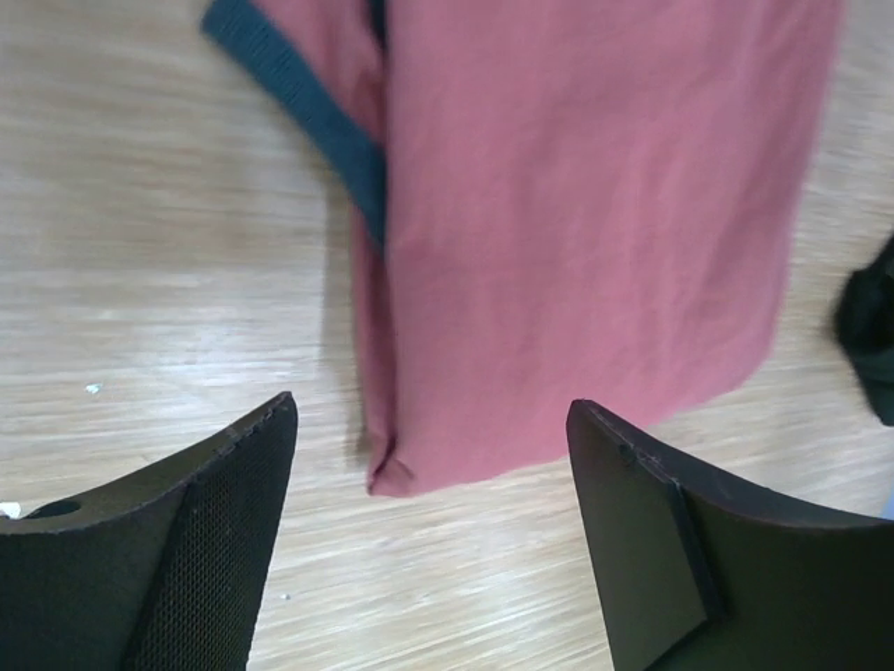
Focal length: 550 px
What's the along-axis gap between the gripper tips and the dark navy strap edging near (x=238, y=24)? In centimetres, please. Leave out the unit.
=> 9.3
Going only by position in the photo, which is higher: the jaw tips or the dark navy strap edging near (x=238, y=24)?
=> the dark navy strap edging near (x=238, y=24)
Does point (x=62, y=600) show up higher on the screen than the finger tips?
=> no
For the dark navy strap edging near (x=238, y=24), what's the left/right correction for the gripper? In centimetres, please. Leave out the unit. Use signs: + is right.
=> -5.8
